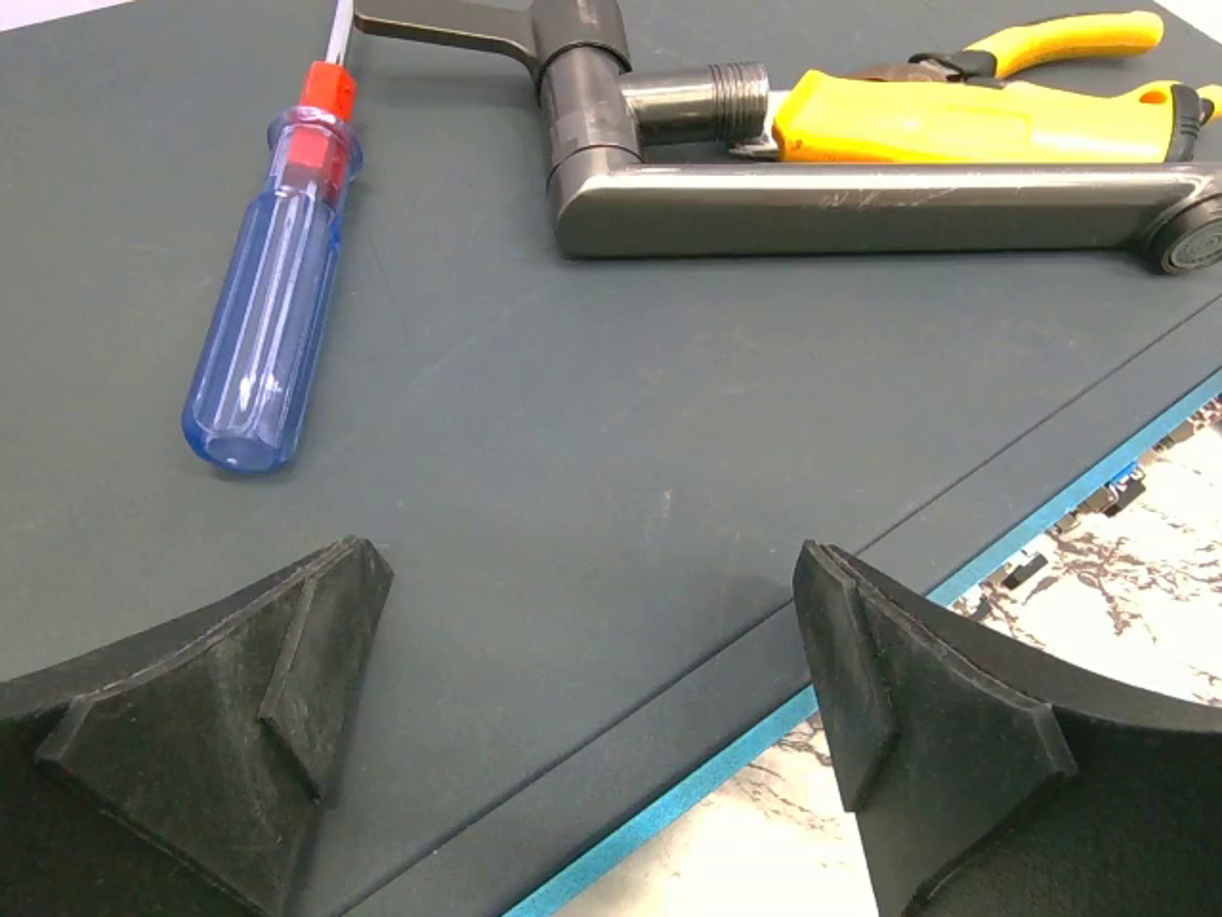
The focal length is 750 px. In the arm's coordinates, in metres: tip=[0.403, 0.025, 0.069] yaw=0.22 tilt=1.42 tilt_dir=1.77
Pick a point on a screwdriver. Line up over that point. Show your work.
Screwdriver: at (243, 411)
Where the gripper would land: (580, 583)
Offset right in the image ≈ -0.072 m
Offset up in the image ≈ 0.030 m
Image right, in the arm's axes = (cos(yaw), sin(yaw)) = (cos(0.22), sin(0.22)) = (0.976, 0.218)
Image up, in the arm's axes = (-sin(yaw), cos(yaw)) = (-0.218, 0.976)
Move = offset right * image right + offset up * image up = -0.072 * (0.976, 0.218) + 0.030 * (-0.218, 0.976) = (-0.077, 0.014) m
New position = tip + move = (0.403, 0.025) + (-0.077, 0.014) = (0.326, 0.039) m
Length of the move = sqrt((-0.077)^2 + 0.014^2) = 0.078 m
Lined up to begin with (within 0.02 m)? 0.078 >= 0.02, so no
